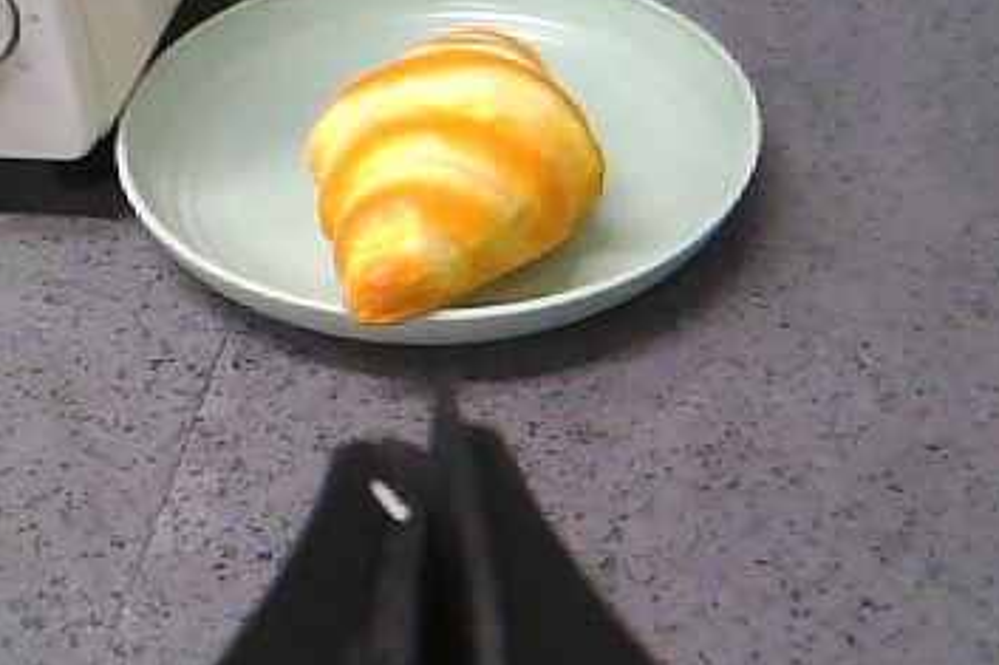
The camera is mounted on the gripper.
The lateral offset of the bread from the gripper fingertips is 0.011 m to the right.
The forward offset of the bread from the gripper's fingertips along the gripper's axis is 0.234 m.
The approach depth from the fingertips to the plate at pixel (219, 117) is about 0.337 m.
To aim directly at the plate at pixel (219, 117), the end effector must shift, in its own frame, down.
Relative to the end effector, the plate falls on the left.
